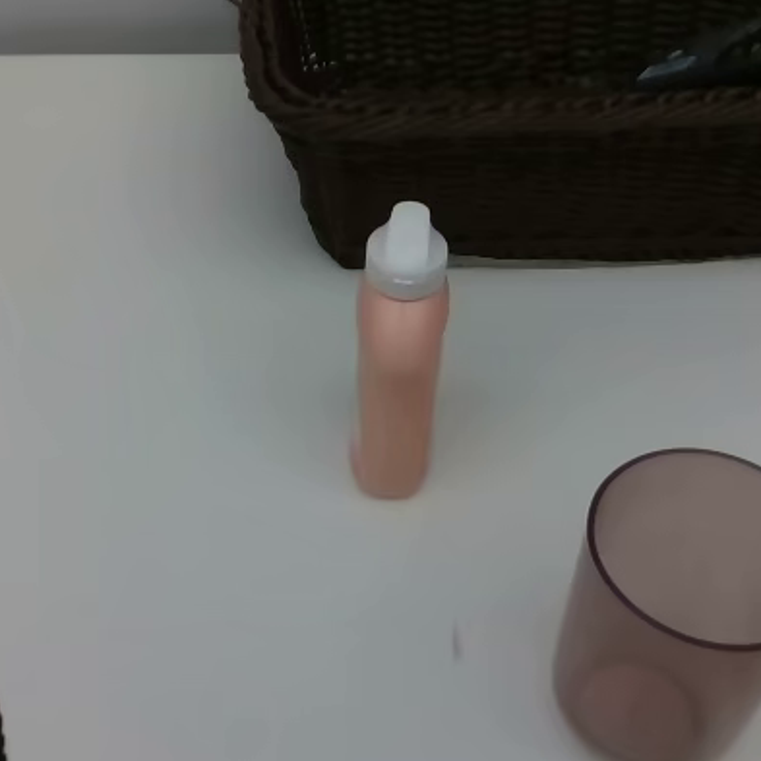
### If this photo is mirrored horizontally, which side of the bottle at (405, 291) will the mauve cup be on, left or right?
left

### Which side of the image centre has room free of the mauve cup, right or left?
left

